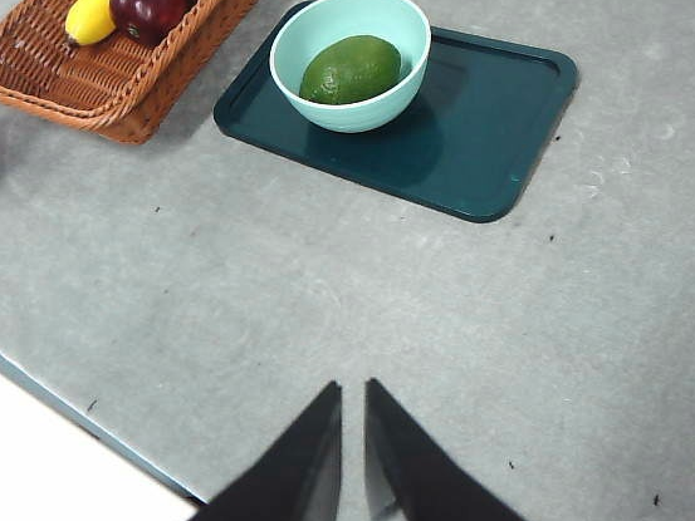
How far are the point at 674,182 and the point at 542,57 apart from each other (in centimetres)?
14.1

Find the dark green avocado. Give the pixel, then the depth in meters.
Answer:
(352, 69), 0.412 meters

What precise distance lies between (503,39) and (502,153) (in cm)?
12.2

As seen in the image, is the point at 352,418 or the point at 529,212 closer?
the point at 352,418

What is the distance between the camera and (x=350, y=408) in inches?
13.77

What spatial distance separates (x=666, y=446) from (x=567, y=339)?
0.248 ft

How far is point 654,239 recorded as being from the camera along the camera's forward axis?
1.197 ft

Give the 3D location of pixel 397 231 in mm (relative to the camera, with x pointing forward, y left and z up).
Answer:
(404, -36, 21)

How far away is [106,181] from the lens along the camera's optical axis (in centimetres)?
48.2

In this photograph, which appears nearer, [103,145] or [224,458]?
[224,458]

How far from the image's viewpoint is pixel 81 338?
411mm

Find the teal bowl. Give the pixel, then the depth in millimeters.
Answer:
[406, 29], 434 millimeters

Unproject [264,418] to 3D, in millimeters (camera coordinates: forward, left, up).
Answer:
(357, 52, -100)

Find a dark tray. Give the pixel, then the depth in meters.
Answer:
(490, 126), 0.429 meters

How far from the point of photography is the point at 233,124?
48.0 cm

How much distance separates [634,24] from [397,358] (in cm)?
33.2

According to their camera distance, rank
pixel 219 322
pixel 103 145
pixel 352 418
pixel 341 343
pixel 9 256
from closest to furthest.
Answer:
1. pixel 352 418
2. pixel 341 343
3. pixel 219 322
4. pixel 9 256
5. pixel 103 145

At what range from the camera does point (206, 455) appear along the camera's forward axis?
1.158 ft

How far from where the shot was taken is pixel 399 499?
0.080m

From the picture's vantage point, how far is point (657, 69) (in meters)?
0.427
